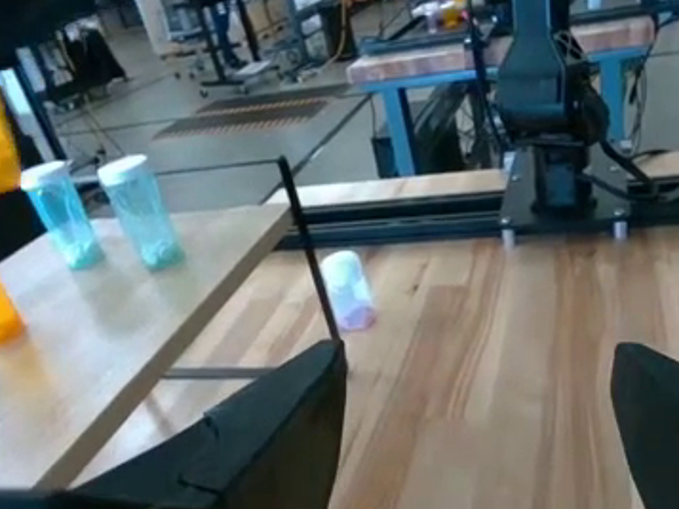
Query: How far away does pixel <407, 283> sit from the point where this was shot?
A: 506.4 centimetres
B: 59.1 centimetres
C: 247.5 centimetres
D: 121.0 centimetres
Result: B
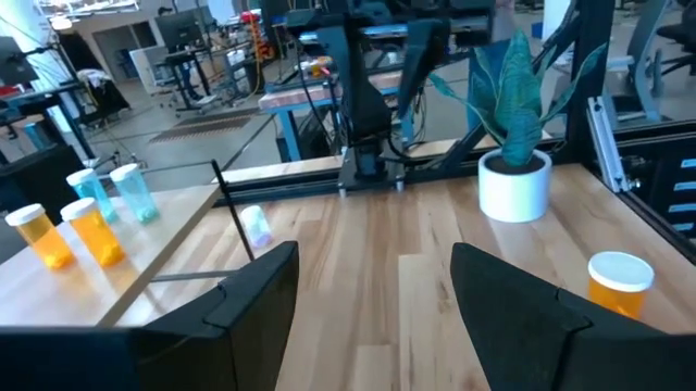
Query: How far away does pixel <460, 348> sit from the point where this was shot?
A: 128.7 centimetres
B: 83.3 centimetres
C: 34.9 centimetres
D: 53.9 centimetres
Result: C
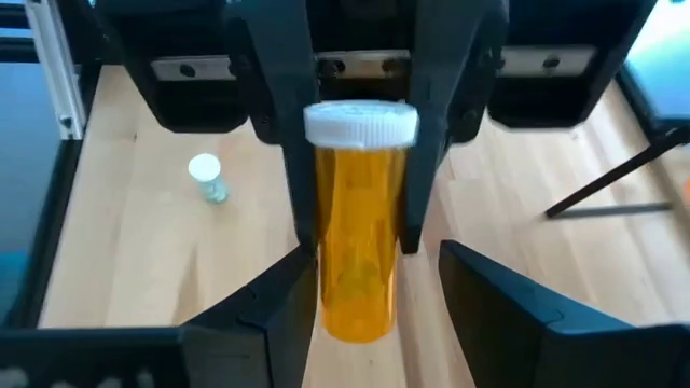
Query: How far away does pixel <245, 38> sit from the point where this was shot?
A: 17.2 centimetres
B: 11.4 centimetres
C: 4.9 centimetres
D: 7.5 centimetres
Result: B
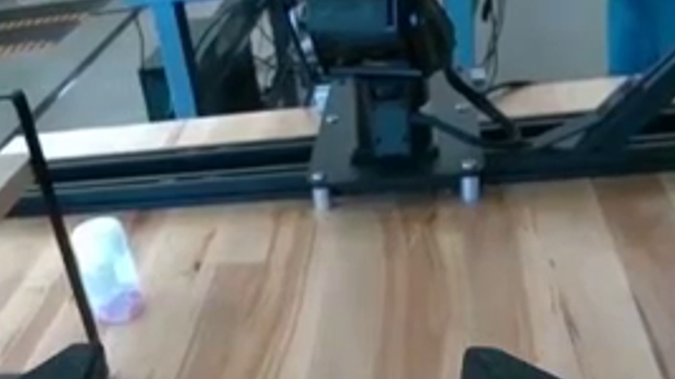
Query: How far away does pixel <385, 112> sit from the point where this was shot?
A: 30.4 centimetres
B: 61.8 centimetres
C: 7.3 centimetres
D: 14.9 centimetres
Result: B
